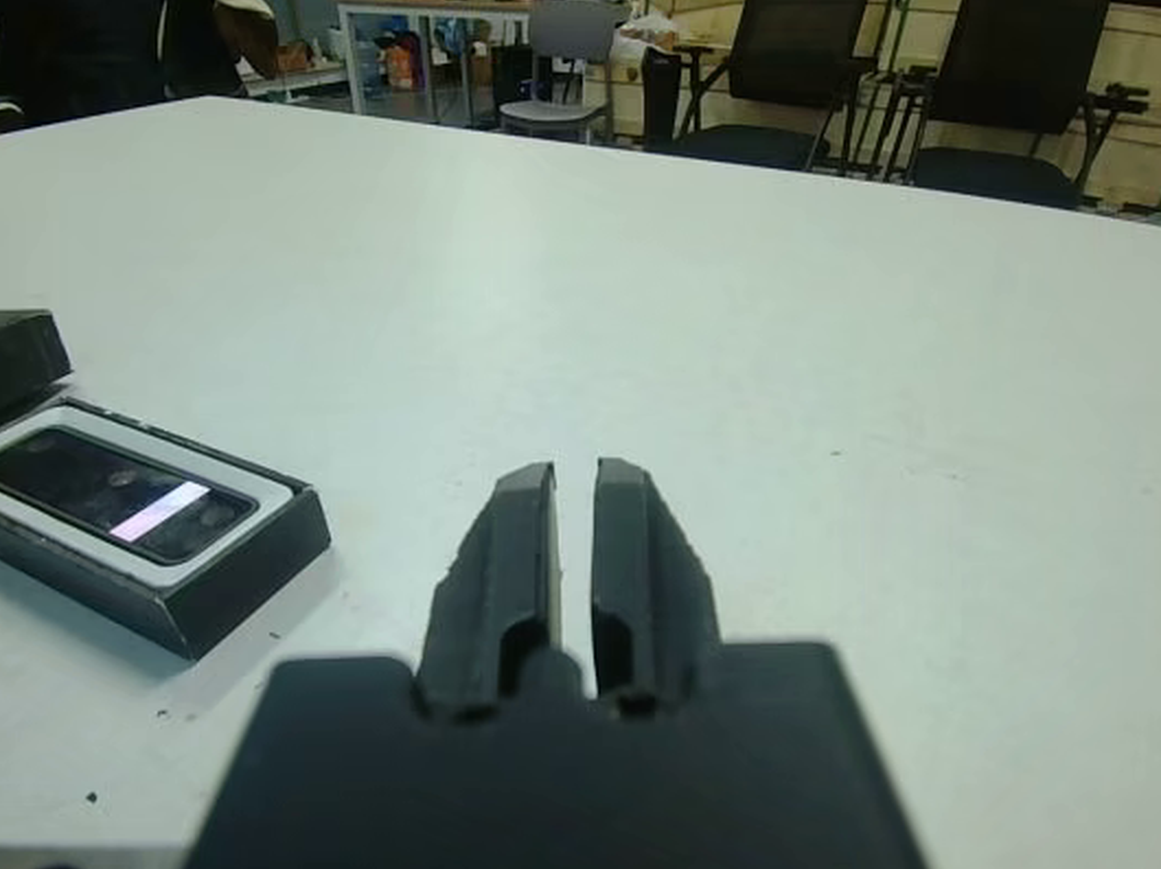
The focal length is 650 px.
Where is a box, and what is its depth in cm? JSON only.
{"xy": [187, 603], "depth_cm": 15.1}
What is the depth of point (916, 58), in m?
2.224
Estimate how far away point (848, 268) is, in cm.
37.3
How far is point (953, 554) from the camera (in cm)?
19.5
